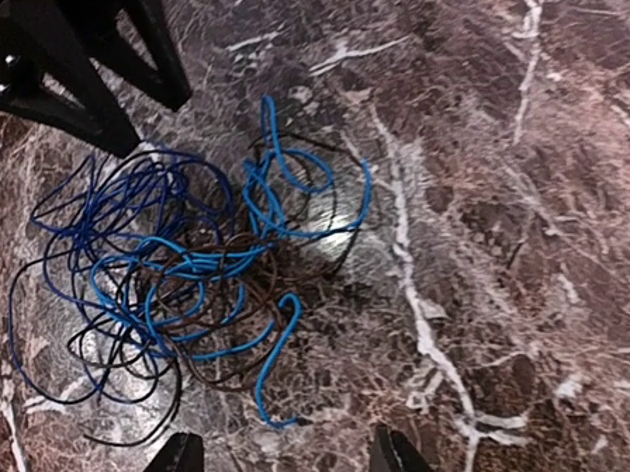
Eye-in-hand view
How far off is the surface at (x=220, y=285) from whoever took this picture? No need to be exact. 0.24 meters
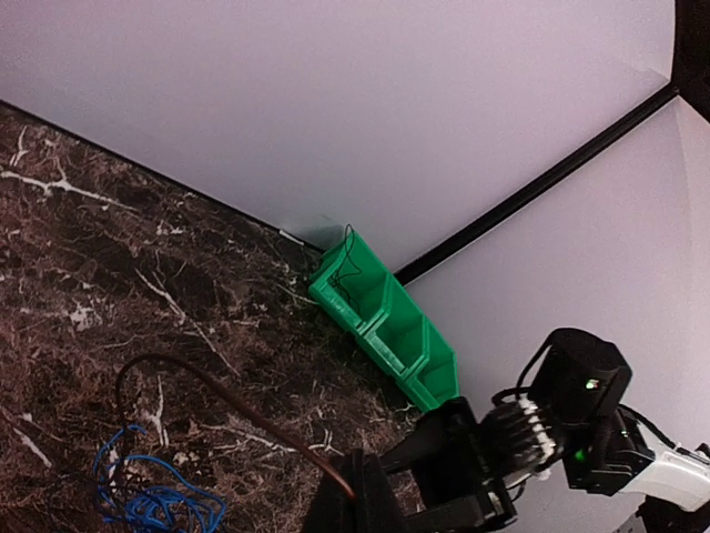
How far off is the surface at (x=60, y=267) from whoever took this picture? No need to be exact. 0.30 meters
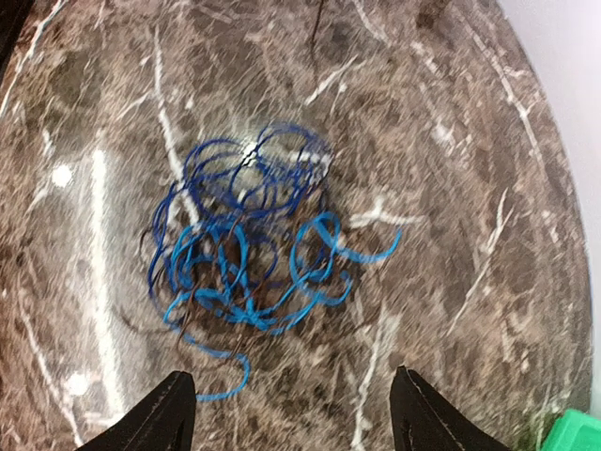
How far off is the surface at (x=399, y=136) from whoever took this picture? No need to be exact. 0.28 meters
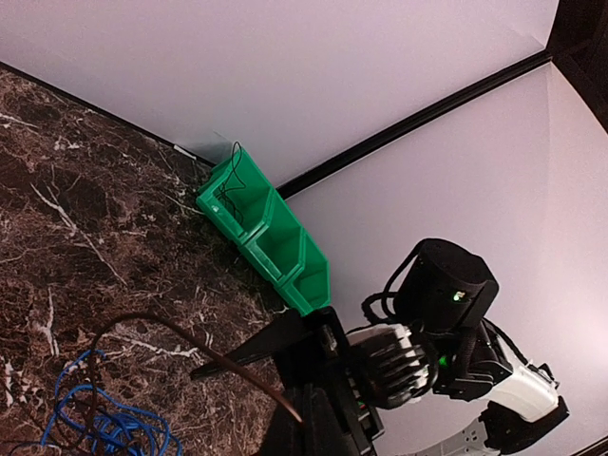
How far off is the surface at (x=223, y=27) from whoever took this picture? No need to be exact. 0.42 meters
